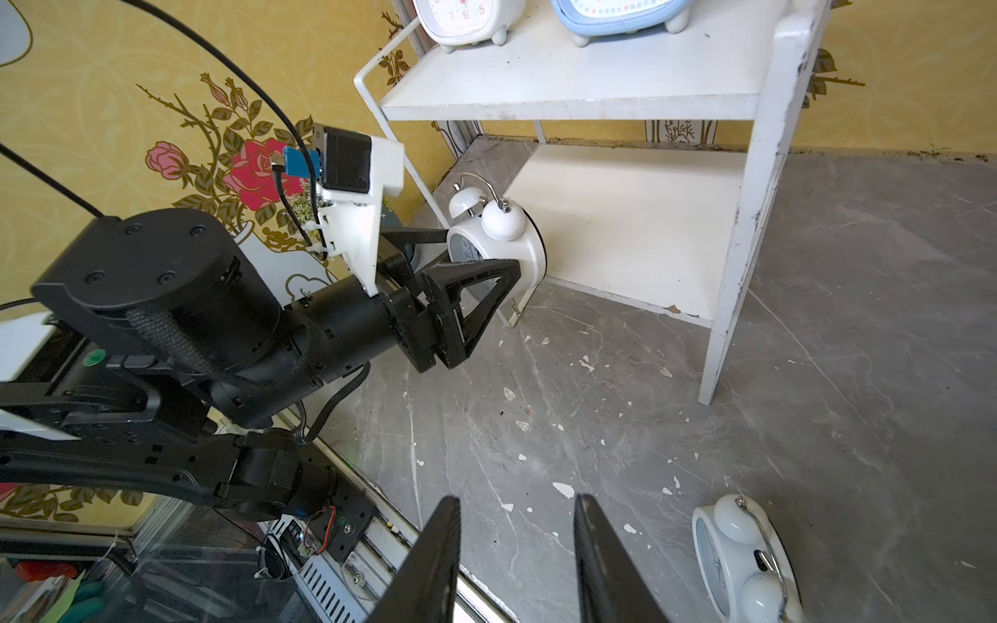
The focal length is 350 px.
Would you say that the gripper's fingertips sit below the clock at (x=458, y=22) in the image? Yes.
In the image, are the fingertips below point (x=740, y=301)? Yes.
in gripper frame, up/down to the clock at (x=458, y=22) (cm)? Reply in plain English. The clock at (x=458, y=22) is 15.9 centimetres up.
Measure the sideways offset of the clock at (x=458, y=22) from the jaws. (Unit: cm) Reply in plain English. 4.5 centimetres to the left, more or less.
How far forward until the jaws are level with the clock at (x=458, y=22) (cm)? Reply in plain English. The clock at (x=458, y=22) is 29.6 centimetres ahead.
